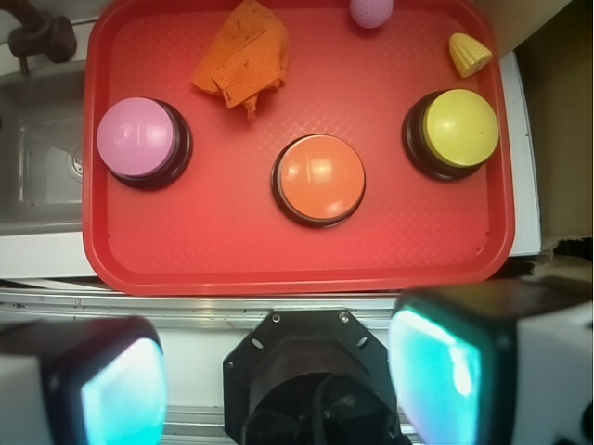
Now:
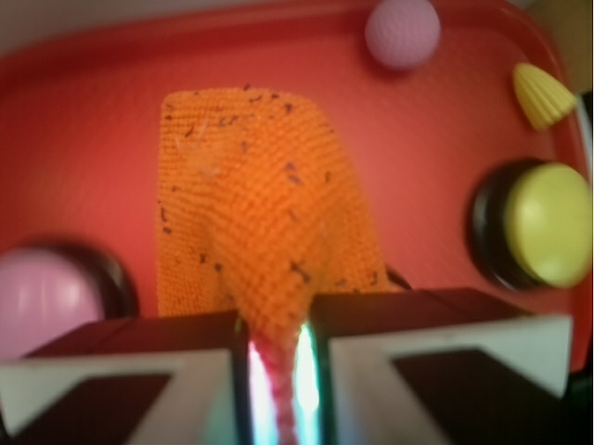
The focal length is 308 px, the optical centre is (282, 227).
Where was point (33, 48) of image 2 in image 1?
out of view
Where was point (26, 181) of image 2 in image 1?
[141, 70]
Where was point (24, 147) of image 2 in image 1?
[142, 52]
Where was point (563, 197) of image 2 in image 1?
[465, 109]
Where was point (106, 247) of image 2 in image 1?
[182, 112]
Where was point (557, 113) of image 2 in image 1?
[474, 63]
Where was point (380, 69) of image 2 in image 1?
[358, 30]
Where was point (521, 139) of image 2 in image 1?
[451, 82]
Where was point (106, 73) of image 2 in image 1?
[196, 16]
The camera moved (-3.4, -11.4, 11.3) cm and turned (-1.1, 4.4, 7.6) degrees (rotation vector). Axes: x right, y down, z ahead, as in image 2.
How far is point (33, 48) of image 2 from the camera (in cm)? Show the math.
Same point in image 1: out of view, so can't triangulate
Depth ≈ 15.9 cm
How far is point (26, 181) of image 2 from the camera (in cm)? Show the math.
Same point in image 1: (141, 70)
Lens distortion: too large to triangulate
Depth ≈ 16.8 cm
